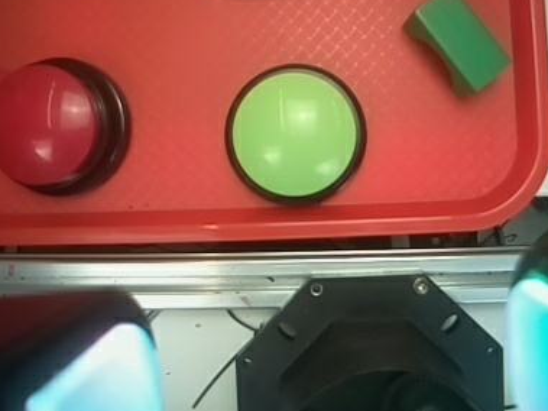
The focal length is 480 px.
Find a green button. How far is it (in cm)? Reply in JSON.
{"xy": [298, 130], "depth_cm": 28.0}
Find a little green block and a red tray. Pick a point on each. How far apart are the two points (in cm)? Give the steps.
Little green block: at (457, 41), depth ≈ 30.4 cm
Red tray: at (373, 214), depth ≈ 30.7 cm
Offset across the image ≈ 12.3 cm
Depth offset = 30.7 - 30.4 = 0.3 cm
Total distance = √(offset across the image² + depth offset²) = √(12.3² + 0.3²) = 12.3 cm
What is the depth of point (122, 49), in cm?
32.0
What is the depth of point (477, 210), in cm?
30.5
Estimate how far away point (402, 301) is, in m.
0.283
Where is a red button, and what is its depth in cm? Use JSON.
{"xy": [45, 125], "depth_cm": 28.1}
